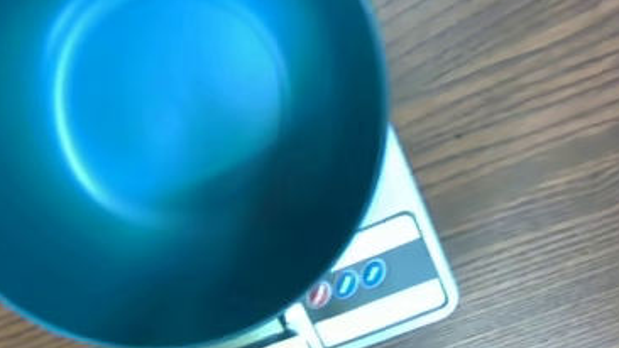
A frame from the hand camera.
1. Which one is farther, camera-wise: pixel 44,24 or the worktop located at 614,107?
worktop located at 614,107
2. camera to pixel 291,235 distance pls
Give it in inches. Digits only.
8.4
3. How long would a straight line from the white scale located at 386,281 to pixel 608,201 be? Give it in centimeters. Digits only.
11.5
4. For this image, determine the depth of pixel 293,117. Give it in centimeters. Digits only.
23.2
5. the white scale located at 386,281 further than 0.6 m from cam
nope
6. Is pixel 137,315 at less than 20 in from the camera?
yep
